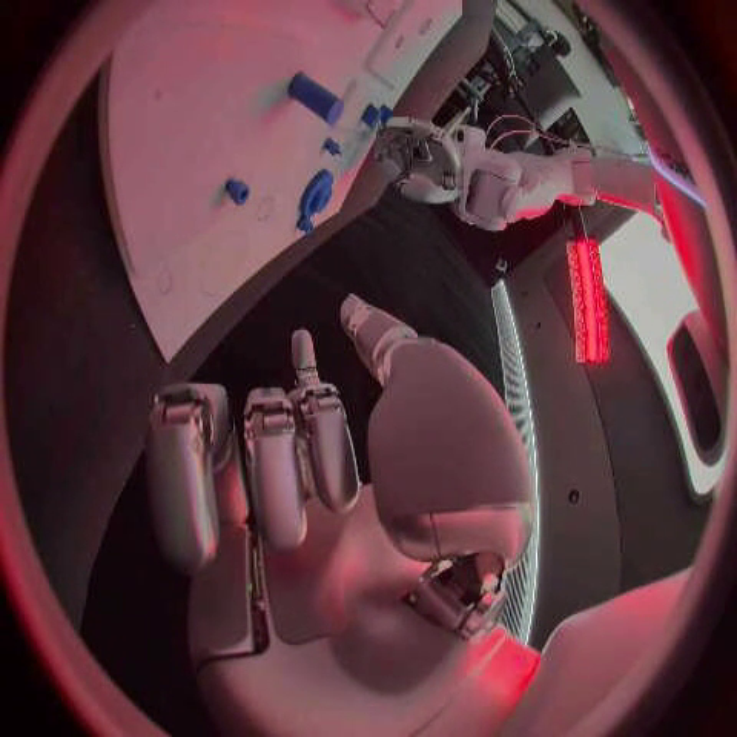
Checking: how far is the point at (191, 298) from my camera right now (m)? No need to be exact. 0.15
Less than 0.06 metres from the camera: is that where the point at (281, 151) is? No.
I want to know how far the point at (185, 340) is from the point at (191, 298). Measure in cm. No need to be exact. 5
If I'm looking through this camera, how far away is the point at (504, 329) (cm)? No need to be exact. 227
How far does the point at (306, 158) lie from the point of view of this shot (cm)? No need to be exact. 18
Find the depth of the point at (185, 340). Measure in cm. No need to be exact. 17
